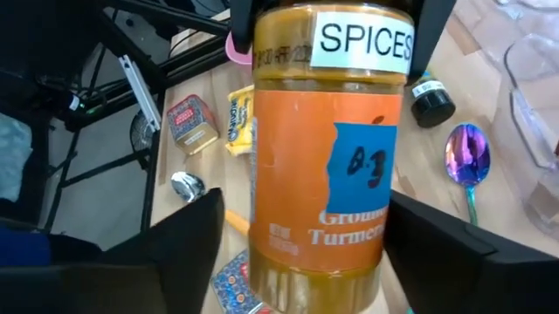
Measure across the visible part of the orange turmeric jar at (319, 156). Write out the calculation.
Physical size ≈ 4.1 cm
Edges: (252, 154), (394, 159)
Size in the image = √((394 - 252)² + (159 - 154)²) = 142 px
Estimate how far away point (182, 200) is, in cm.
45.3
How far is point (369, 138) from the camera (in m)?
0.074
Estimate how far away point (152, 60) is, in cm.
60.9
